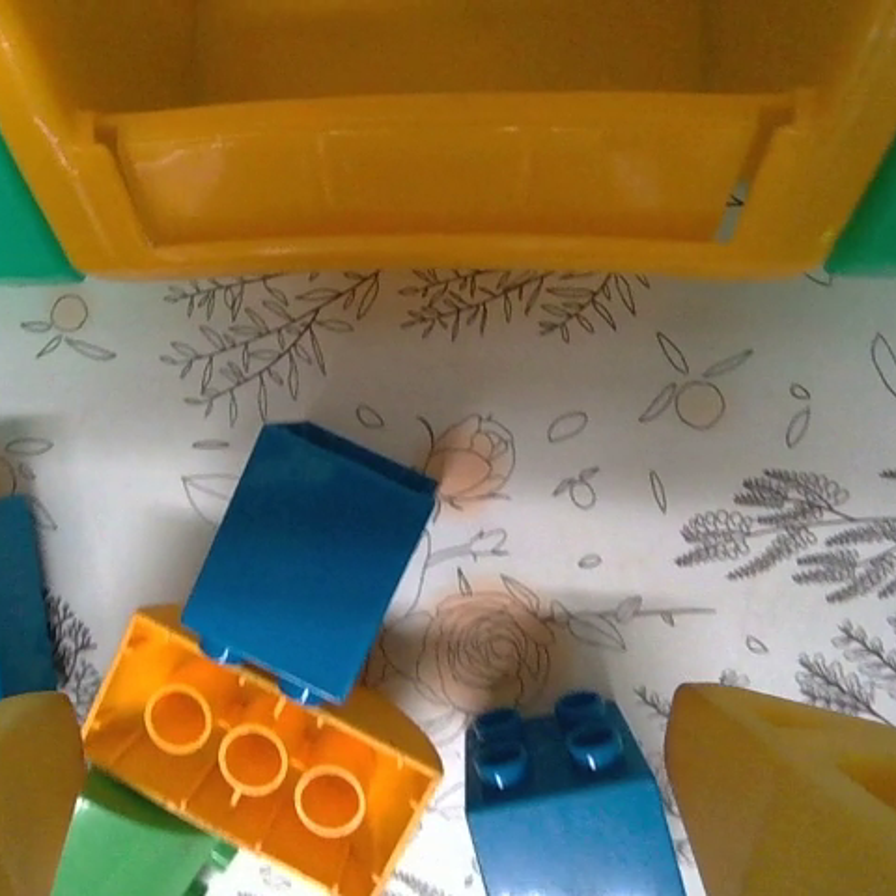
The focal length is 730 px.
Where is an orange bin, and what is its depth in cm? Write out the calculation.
Position in the image: (435, 168)
Edge pixels: (4, 139), (893, 139)
Size in pixels = 893 - 4 = 889 px
Actual size ~ 11.9 cm
Depth = focal length * actual size / size in pixels = 730 * 11.9 / 889 = 9.8 cm
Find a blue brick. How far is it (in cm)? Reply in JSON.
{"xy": [308, 560], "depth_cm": 12.2}
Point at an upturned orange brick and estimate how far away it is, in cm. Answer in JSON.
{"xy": [258, 768], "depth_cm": 13.8}
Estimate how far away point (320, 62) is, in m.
0.143
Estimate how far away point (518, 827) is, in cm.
11.9
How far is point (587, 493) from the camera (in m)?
0.146
